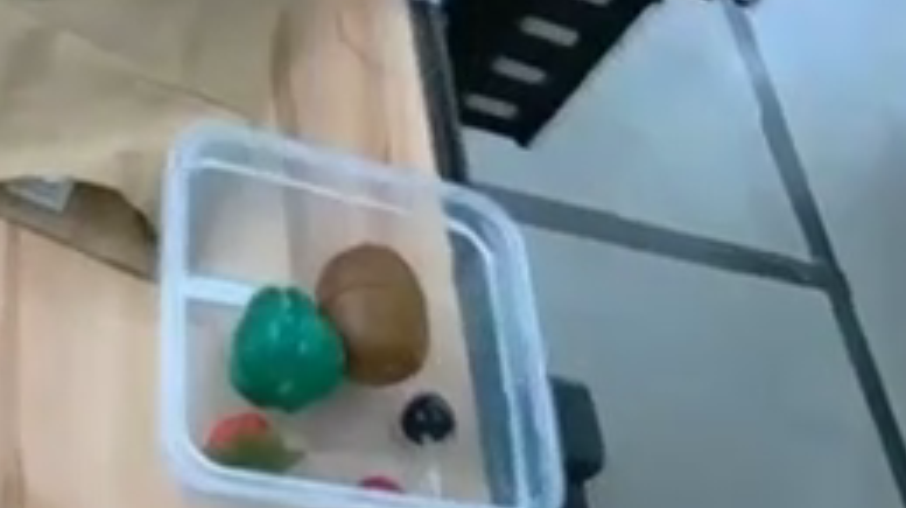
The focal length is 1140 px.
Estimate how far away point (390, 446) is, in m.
0.52
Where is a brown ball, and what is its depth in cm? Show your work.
Position in the image: (369, 285)
Endpoints: (352, 251), (403, 378)
Size in the image = sqrt((403 - 352)^2 + (378 - 251)^2) = 137 px
Real size ≈ 6.3 cm
Distance = focal length * real size / size in the image = 1140 * 6.3 / 137 = 52.4 cm
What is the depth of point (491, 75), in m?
0.89
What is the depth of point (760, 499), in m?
1.94
